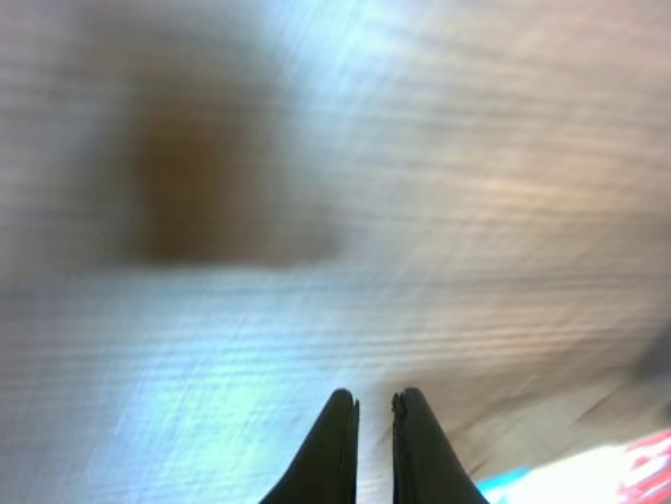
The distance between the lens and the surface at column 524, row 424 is 0.151 meters.
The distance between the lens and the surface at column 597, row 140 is 0.131 meters.
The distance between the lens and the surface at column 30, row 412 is 0.119 meters.
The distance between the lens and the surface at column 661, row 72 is 0.129 meters.
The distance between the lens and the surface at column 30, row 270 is 0.109 meters.
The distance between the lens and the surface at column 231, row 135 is 0.109 meters.
